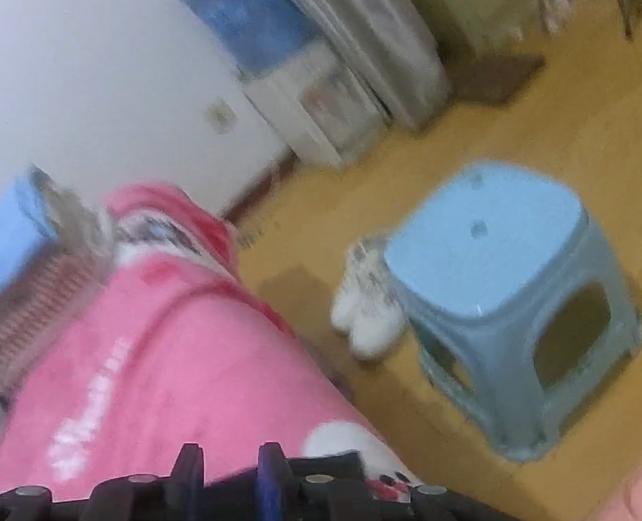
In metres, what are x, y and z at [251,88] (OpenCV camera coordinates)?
(-0.195, -0.527, 1.514)

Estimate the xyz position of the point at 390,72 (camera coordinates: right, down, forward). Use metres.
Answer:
(0.202, -0.515, 1.347)

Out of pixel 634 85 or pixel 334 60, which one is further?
pixel 334 60

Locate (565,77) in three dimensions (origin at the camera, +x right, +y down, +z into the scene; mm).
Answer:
(665, -501, 1218)

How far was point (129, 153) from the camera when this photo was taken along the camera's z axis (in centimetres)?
147.5

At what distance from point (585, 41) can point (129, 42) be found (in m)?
1.328

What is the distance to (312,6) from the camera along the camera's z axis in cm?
126.8

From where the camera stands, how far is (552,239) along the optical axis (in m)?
0.558

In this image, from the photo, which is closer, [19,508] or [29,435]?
[19,508]

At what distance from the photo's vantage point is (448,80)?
1410mm

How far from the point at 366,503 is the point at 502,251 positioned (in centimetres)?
55.1

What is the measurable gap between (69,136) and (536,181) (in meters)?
1.277

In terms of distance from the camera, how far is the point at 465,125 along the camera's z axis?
52.68 inches

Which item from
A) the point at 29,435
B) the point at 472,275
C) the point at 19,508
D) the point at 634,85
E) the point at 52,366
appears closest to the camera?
the point at 19,508

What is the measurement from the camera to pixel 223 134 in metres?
1.600

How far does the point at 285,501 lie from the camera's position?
86 millimetres

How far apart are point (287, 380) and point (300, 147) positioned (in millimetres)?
1364

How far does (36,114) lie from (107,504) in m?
1.532

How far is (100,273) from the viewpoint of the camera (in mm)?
580

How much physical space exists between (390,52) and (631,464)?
3.725 ft

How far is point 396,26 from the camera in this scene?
1.290 m

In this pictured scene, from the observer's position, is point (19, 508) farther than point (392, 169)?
No

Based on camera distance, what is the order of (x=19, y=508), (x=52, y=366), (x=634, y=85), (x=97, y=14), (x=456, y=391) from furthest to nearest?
(x=97, y=14)
(x=634, y=85)
(x=456, y=391)
(x=52, y=366)
(x=19, y=508)
